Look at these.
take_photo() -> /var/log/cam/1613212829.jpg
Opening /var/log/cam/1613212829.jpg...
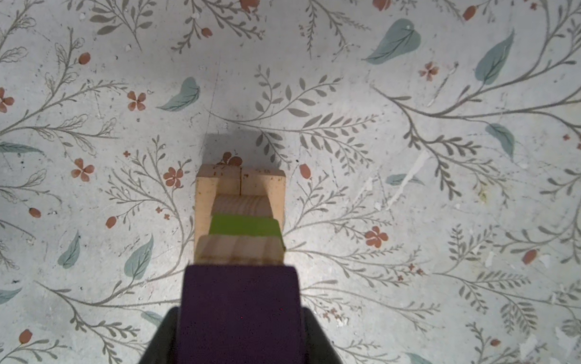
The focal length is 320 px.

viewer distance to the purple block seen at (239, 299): 8.2 centimeters
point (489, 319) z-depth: 25.2 centimeters
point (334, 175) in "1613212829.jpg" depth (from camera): 21.1 centimeters
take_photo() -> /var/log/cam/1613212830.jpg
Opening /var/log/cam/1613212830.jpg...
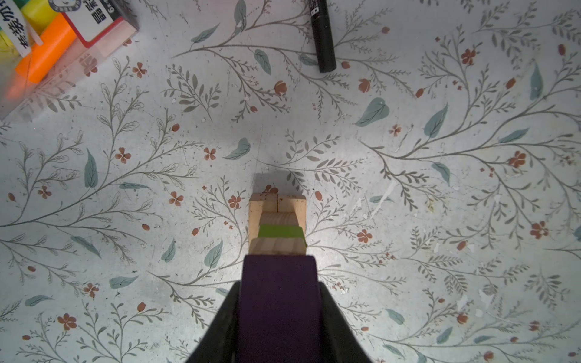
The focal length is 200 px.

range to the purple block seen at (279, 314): 7.5 centimeters
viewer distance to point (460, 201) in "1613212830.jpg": 20.5 centimeters
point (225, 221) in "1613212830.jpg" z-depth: 20.6 centimeters
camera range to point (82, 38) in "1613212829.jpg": 16.7 centimeters
